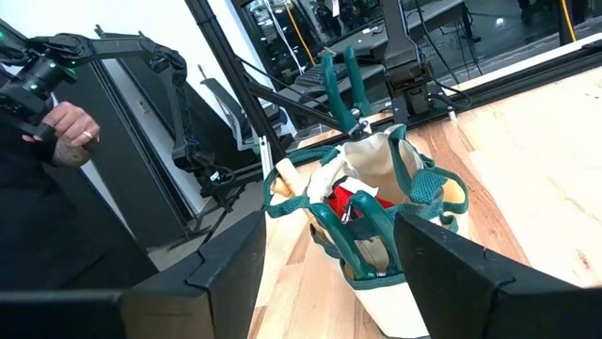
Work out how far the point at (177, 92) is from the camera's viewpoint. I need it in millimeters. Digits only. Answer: 772
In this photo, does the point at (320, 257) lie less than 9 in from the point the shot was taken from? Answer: no
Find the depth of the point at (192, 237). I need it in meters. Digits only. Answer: 2.722
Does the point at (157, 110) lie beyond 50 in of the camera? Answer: yes
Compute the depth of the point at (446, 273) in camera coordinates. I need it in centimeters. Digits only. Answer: 7.5
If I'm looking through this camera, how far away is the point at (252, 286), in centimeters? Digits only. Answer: 8.7
